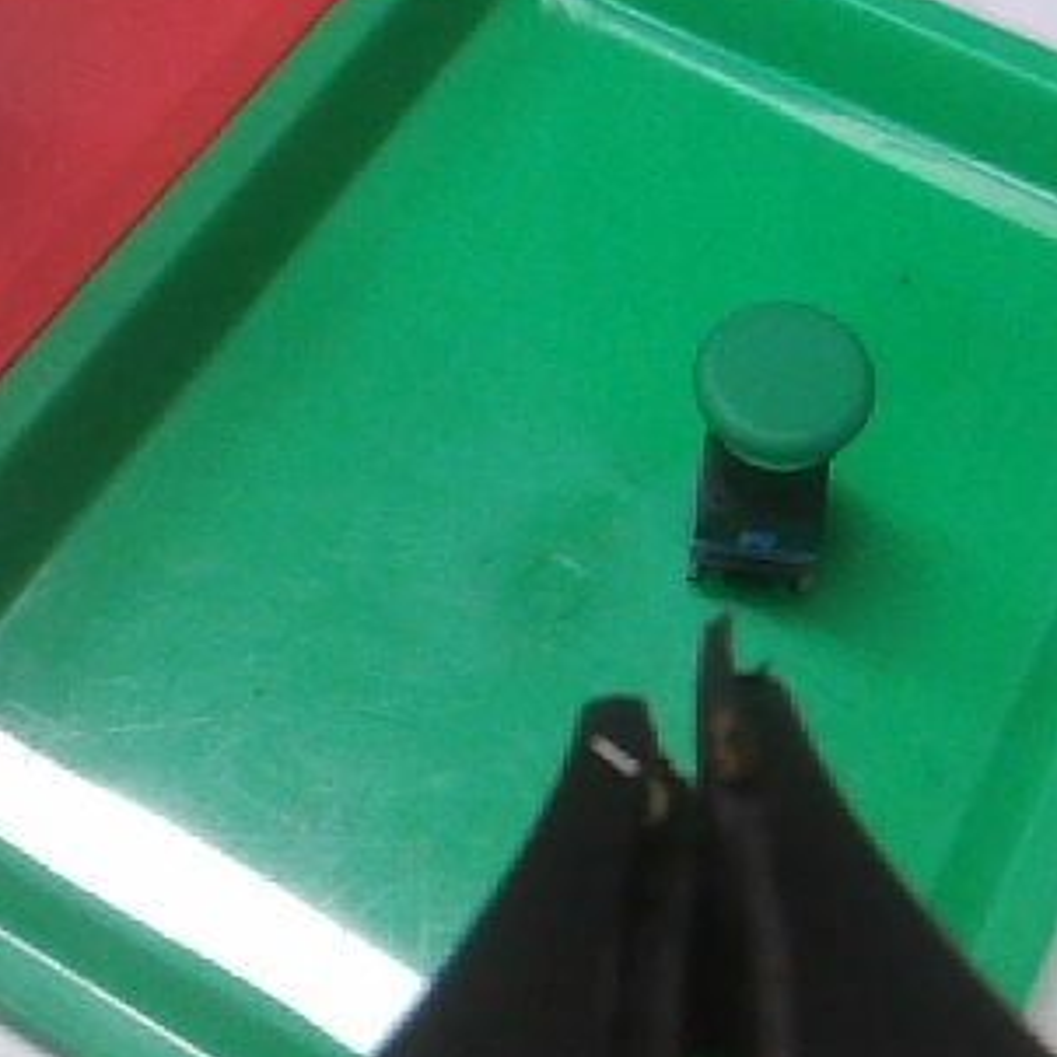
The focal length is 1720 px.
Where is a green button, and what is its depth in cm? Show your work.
Pixel: (782, 376)
Opposite edges: (721, 322), (842, 443)
Apparent size = √((842 − 721)² + (443 − 322)²) = 171 px
Real size ≈ 3.6 cm
Distance from the camera = focal length × real size ÷ apparent size = 1720 × 3.6 ÷ 171 = 36.2 cm
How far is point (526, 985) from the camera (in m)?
0.078
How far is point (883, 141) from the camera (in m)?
0.485
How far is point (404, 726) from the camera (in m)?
0.387
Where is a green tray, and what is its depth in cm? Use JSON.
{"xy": [173, 712], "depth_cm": 38.4}
